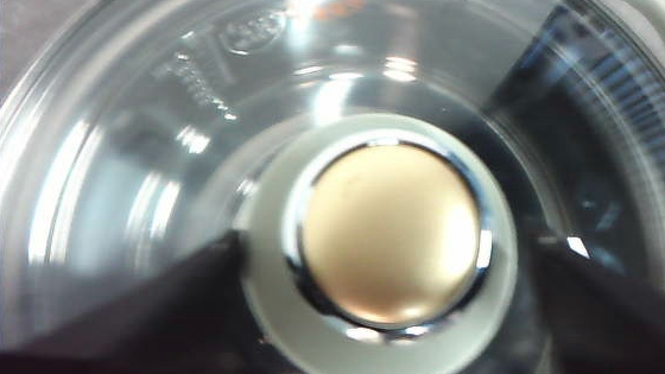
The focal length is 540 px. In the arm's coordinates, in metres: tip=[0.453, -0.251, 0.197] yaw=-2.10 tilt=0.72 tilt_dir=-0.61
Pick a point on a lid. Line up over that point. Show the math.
Lid: at (190, 111)
Going straight down, the gripper lands at: (385, 243)
Offset right in the image ≈ -0.069 m
Offset up in the image ≈ 0.059 m
Image right, in the arm's axes = (cos(yaw), sin(yaw)) = (cos(-2.10), sin(-2.10)) = (-0.505, -0.863)
Image up, in the arm's axes = (-sin(yaw), cos(yaw)) = (0.863, -0.505)
Move = offset right × image right + offset up × image up = -0.069 × (-0.505, -0.863) + 0.059 × (0.863, -0.505) = (0.086, 0.030) m
Goal = tip + move = (0.453, -0.251) + (0.086, 0.030) = (0.539, -0.221) m
Distance to move = √(0.086² + 0.030²) = 0.091 m
Lined up before moving (within 0.02 m)? 0.091 ≥ 0.02, so no
